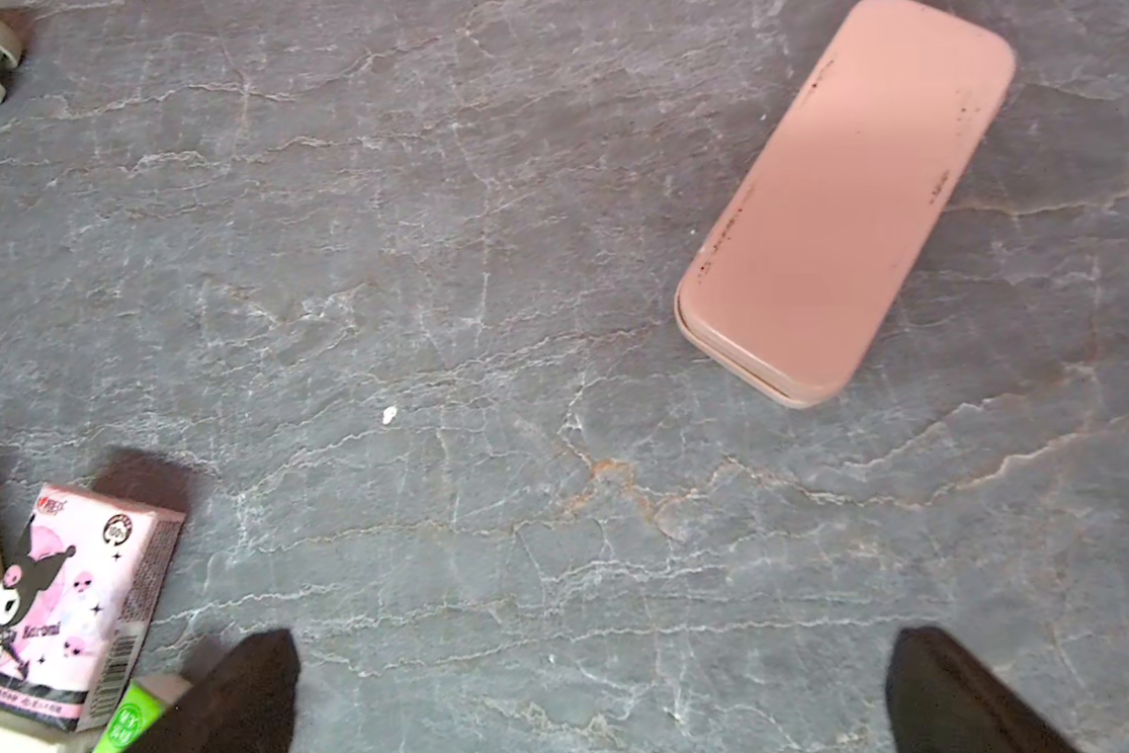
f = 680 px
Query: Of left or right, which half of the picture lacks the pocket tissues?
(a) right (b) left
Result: (a)
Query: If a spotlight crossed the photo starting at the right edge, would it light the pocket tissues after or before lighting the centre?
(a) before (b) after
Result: (b)
